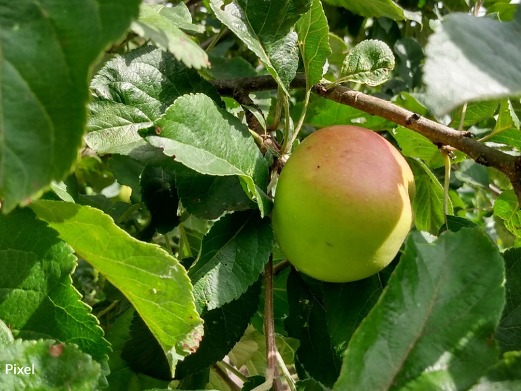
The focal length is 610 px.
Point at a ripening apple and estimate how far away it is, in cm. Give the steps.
Pixel: (342, 204)
Opposite edges: (323, 279), (363, 128)
Apparent span = √((363 − 323)² + (279 − 128)²) = 156 px
True span ≈ 7.0 cm
Distance = focal length × true span / apparent span = 610 × 7.0 / 156 = 27.4 cm
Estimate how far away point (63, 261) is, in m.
0.246
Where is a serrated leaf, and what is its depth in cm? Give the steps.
Pixel: (132, 273)
Opposite edges: (41, 200), (199, 337)
Apparent span = √((199 − 41)² + (337 − 200)²) = 209 px
True span ≈ 8.6 cm
Distance = focal length × true span / apparent span = 610 × 8.6 / 209 = 25.1 cm
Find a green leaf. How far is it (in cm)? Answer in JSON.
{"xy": [501, 64], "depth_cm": 19.6}
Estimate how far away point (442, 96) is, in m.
0.184
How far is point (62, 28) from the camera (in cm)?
18.6
